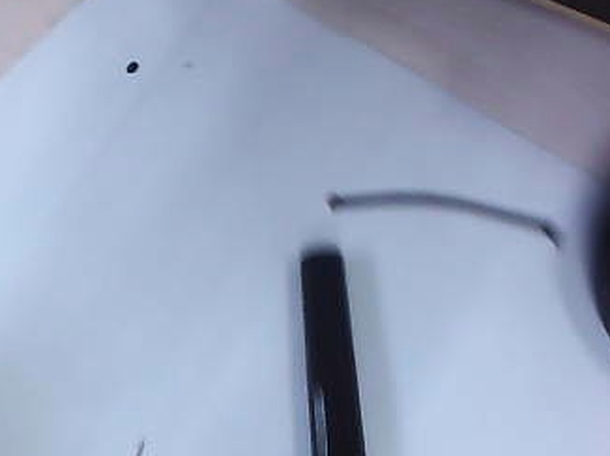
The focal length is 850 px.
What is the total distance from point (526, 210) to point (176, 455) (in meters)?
0.146

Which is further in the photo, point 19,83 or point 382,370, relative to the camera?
point 19,83

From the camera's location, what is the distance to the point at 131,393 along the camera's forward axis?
278 mm

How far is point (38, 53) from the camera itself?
1.100 feet

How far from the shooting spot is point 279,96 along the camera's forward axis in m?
0.324

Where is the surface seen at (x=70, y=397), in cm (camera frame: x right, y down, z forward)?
(-7.8, 5.7, 27.8)

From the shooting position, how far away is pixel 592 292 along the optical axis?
290 mm

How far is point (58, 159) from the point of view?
315 mm

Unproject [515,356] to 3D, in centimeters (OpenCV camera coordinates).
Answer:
(6.8, 4.2, 28.2)

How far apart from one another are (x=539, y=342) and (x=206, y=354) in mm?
109

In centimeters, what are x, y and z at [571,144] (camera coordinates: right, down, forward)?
(9.4, -3.0, 31.2)

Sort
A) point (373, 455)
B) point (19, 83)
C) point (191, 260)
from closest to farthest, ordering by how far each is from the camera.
point (373, 455) < point (191, 260) < point (19, 83)

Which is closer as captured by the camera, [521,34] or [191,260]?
[191,260]

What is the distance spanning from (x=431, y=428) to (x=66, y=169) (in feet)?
0.526

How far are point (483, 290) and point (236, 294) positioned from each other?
8.3 centimetres

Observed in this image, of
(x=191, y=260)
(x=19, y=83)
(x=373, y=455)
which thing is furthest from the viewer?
(x=19, y=83)

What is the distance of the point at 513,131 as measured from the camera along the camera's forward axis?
31.5 centimetres

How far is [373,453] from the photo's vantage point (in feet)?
0.885

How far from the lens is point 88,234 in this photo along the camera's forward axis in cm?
30.2

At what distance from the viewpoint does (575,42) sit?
33.0cm

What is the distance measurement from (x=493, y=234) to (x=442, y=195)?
0.022m

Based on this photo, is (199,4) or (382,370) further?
(199,4)

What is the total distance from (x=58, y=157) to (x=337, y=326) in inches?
4.94
